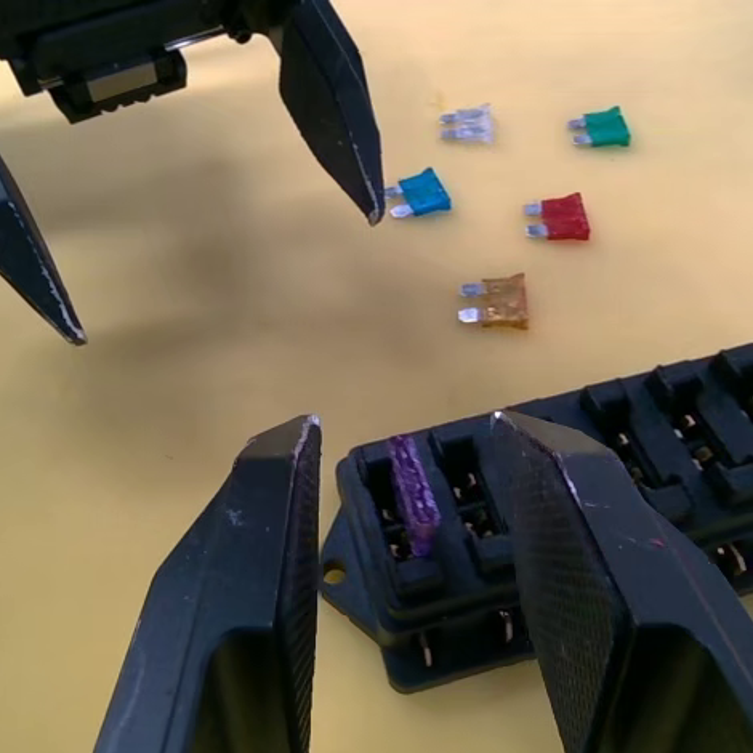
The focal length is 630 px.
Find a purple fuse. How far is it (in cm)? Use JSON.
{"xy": [410, 489], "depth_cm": 12.0}
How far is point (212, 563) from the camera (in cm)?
6.5
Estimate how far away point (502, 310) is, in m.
0.17
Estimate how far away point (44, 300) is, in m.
0.13
